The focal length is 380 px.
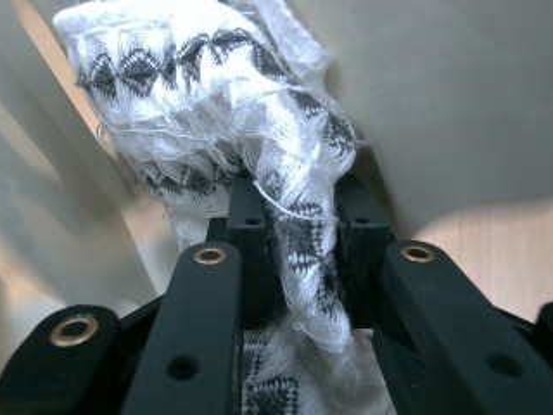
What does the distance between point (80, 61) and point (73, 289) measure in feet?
0.429

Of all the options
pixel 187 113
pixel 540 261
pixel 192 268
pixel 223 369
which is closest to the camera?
pixel 223 369

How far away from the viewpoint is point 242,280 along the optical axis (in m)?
0.081

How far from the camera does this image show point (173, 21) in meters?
0.094

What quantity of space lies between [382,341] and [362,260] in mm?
18

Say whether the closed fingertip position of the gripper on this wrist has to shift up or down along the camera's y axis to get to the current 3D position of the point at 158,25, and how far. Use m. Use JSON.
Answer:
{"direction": "up", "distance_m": 0.048}

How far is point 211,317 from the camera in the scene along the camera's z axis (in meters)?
0.058

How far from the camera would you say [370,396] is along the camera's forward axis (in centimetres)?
8.9

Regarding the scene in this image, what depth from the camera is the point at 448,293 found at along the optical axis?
6.4cm

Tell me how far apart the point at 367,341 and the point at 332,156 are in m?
0.044

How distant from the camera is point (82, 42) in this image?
0.314 feet

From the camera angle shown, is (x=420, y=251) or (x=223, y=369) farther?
(x=420, y=251)

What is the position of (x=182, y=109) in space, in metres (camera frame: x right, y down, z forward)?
(-0.024, -0.025, 0.094)

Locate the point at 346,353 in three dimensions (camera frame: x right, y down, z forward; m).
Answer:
(0.016, 0.033, 0.085)

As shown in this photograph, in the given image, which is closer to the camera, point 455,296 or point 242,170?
point 455,296

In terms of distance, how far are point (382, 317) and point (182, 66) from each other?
0.075 m

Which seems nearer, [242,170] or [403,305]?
[403,305]

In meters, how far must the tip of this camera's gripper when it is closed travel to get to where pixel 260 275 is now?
0.034

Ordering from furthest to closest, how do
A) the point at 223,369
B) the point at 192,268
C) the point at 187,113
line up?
the point at 187,113, the point at 192,268, the point at 223,369

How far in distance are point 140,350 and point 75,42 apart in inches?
3.15

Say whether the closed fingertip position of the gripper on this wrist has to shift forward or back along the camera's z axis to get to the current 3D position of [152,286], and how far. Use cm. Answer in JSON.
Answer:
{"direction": "forward", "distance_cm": 7.4}

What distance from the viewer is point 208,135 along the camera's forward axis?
9.6 centimetres

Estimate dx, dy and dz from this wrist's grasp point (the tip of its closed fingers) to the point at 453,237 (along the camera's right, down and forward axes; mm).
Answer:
(77, 12, 68)

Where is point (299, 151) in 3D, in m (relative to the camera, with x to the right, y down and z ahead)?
(0.005, -0.013, 0.086)

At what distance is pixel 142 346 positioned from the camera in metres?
0.068

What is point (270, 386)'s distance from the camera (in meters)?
0.087

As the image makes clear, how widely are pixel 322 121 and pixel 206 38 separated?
0.035 metres
